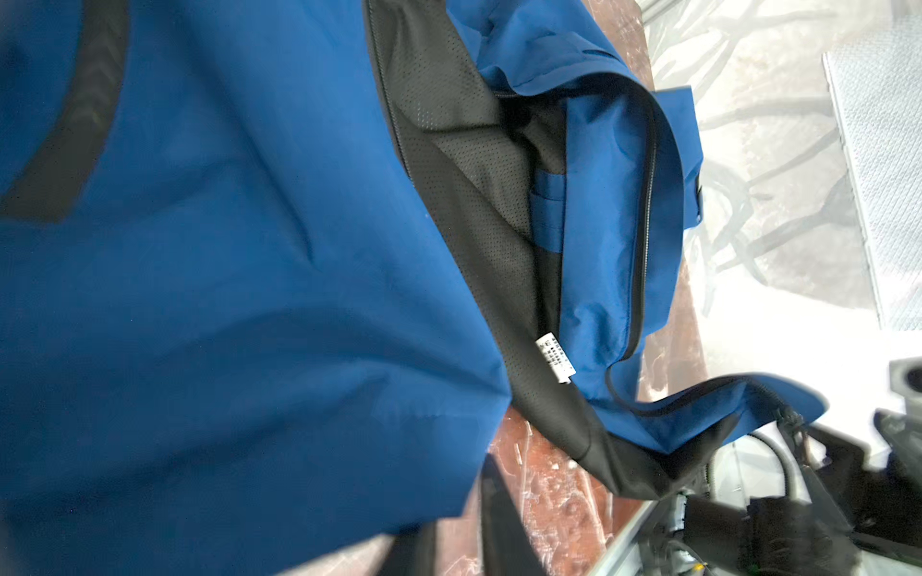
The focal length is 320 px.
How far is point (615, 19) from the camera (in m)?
0.52
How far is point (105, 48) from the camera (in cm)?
9.9
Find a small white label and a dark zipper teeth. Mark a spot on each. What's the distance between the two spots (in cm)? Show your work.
Small white label: at (552, 351), depth ≈ 24.9 cm
Dark zipper teeth: at (641, 246), depth ≈ 22.8 cm
Difference in the image plane ≈ 9.2 cm
Depth difference = 24.9 − 22.8 = 2.1 cm
Distance = √(difference in the image plane² + depth difference²) = √(9.2² + 2.1²) = 9.4 cm
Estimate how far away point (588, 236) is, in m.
0.23
